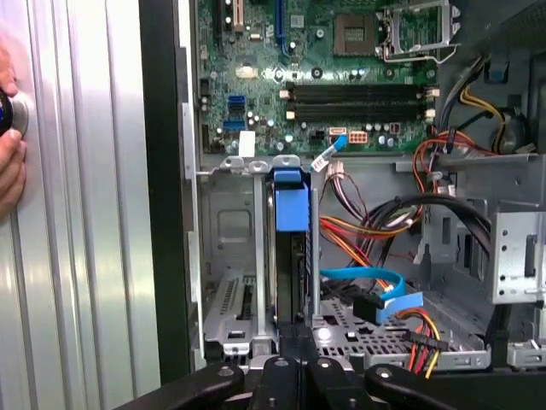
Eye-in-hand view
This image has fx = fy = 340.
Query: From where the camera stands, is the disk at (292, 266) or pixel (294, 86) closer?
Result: The disk at (292, 266).
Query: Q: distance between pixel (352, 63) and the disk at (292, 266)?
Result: 238 mm.
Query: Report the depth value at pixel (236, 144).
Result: 353 mm.
